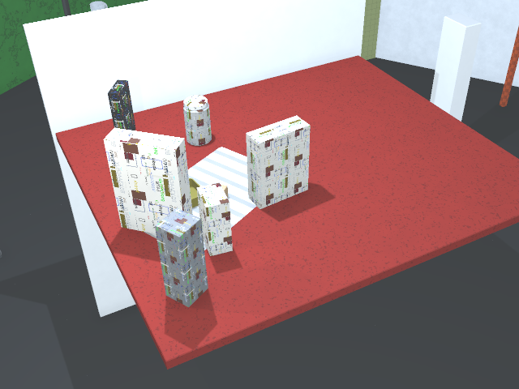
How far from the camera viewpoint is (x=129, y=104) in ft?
6.615

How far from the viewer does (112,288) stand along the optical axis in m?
2.591

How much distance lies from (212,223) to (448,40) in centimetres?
198.5

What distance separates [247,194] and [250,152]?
175 millimetres

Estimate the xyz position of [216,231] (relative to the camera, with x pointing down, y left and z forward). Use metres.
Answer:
(0.093, 0.109, 1.543)

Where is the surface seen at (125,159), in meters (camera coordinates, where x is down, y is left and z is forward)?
(-0.088, 0.335, 1.530)

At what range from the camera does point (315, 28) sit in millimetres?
2356

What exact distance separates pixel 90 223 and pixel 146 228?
0.778 meters

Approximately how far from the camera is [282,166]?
169.6cm

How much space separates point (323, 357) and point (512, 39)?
2.734 m

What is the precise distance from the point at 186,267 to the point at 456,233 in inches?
29.02

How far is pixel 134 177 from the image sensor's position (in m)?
1.560

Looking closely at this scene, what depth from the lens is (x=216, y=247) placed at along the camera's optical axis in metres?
1.575

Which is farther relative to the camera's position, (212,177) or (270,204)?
(212,177)

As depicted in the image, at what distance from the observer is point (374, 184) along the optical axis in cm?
182.1

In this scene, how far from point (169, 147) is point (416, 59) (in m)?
3.417

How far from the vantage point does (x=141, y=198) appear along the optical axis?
1595 mm

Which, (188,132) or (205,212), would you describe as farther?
(188,132)

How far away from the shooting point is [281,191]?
1747mm

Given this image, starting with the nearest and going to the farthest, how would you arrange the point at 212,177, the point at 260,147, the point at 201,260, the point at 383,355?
1. the point at 201,260
2. the point at 260,147
3. the point at 212,177
4. the point at 383,355

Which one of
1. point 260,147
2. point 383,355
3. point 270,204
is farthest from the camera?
point 383,355

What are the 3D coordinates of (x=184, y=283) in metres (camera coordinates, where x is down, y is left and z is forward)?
(0.203, 0.171, 1.402)
